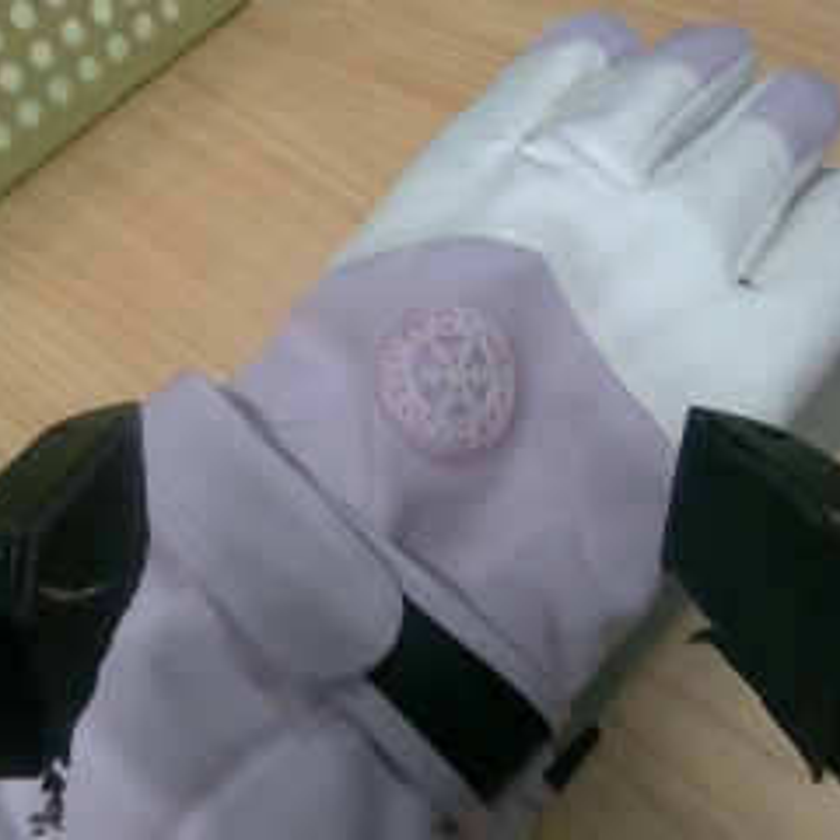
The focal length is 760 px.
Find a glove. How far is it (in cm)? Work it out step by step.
Pixel: (614, 267)
Edge pixels: (253, 361), (637, 618)
Apparent span = sqrt((637 - 253)^2 + (618 - 361)^2) = 462 px
Real span ≈ 8.4 cm
Distance from the camera = focal length * real span / apparent span = 760 * 8.4 / 462 = 13.8 cm
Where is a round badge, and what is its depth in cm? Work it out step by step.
Pixel: (449, 369)
Edge pixels: (379, 381), (516, 381)
Apparent span = 516 - 379 = 137 px
Real span ≈ 2.3 cm
Distance from the camera = focal length * real span / apparent span = 760 * 2.3 / 137 = 12.8 cm
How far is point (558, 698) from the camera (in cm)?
10.3
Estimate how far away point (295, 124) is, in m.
0.294
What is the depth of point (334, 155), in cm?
28.3
